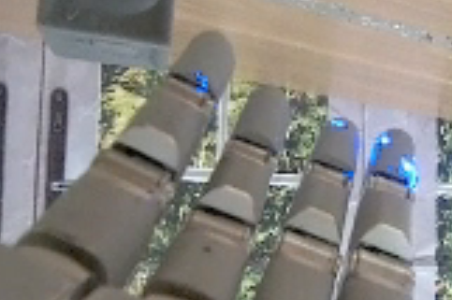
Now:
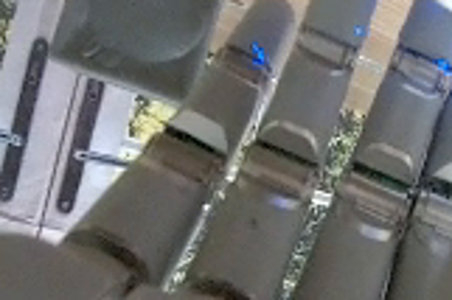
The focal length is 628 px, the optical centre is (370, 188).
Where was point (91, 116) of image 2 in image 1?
[59, 148]
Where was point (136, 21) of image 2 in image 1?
out of view
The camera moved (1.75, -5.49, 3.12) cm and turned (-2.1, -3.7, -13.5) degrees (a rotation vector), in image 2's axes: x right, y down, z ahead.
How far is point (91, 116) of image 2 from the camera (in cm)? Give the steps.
In image 1: (59, 148)
Lens distortion: small, but non-square pixels can throw off triangulation
Depth ≈ 52.6 cm
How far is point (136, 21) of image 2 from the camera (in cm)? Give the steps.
In image 1: out of view, so can't triangulate
Depth ≈ 24.1 cm
